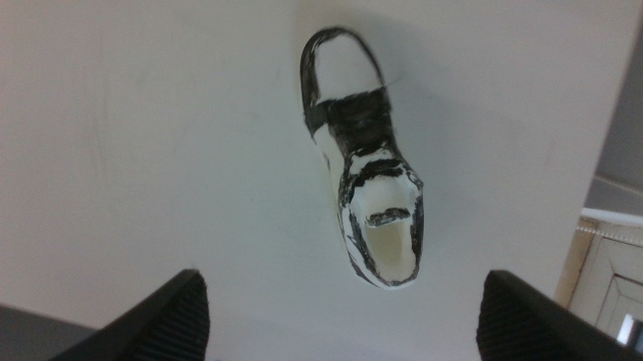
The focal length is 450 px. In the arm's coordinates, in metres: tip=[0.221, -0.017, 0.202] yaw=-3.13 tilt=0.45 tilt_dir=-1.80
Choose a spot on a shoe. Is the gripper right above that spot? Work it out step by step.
Shoe: at (376, 181)
Spot straight below the gripper: (298, 252)
Error right in the picture ≈ 0.038 m
Error up in the picture ≈ 0.044 m
Picture right, in the arm's axes = (cos(yaw), sin(yaw)) = (cos(-3.13), sin(-3.13)) = (-1.000, -0.012)
Picture up, in the arm's axes = (-sin(yaw), cos(yaw)) = (0.012, -1.000)
Move = error right × picture right + error up × picture up = 0.038 × (-1.000, -0.012) + 0.044 × (0.012, -1.000) = (-0.037, -0.044) m
New position = tip + move = (0.221, -0.017) + (-0.037, -0.044) = (0.184, -0.061) m
Distance to move = √((-0.037)² + (-0.044)²) = 0.057 m
Lined up (within 0.02 m)? 0.057 ≥ 0.02, so no
